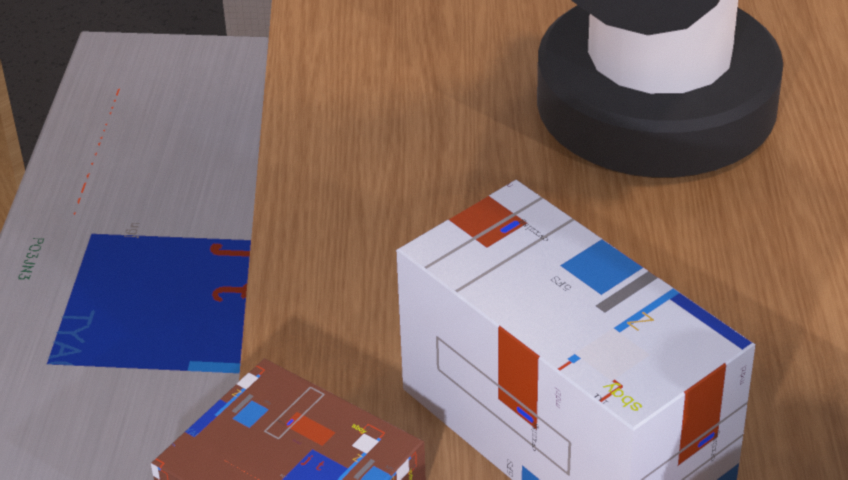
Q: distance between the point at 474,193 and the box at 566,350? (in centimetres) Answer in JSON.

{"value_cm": 20.8}

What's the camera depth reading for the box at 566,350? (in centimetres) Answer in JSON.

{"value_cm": 67.3}

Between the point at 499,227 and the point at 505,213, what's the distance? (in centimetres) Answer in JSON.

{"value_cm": 0.9}

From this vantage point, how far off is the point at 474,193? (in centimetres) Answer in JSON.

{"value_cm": 86.9}

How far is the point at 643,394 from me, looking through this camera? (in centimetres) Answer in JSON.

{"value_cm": 65.5}

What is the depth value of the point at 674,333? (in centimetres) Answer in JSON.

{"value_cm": 67.8}

